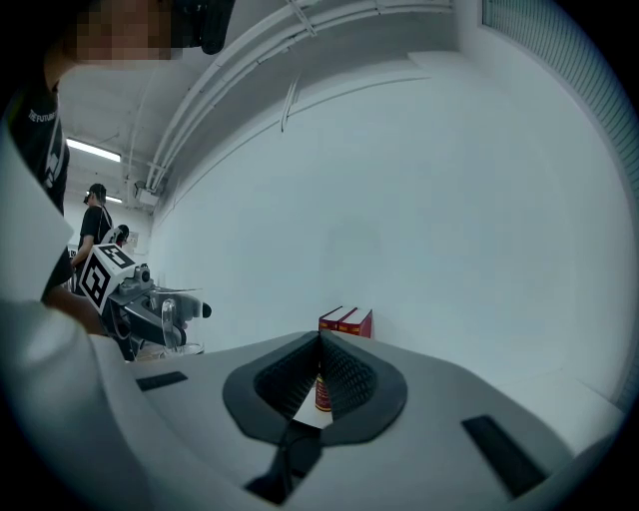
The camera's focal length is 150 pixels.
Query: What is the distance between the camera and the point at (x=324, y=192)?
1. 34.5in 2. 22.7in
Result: 2.
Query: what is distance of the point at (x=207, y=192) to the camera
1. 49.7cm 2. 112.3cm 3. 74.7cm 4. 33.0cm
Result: 2.
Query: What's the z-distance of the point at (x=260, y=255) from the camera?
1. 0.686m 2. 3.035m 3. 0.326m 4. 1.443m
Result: 1.
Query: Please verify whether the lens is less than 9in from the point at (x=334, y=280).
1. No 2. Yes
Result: 1.
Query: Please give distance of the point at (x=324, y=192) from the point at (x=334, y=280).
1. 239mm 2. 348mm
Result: 2.
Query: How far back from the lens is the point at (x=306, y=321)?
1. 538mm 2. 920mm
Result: 1.
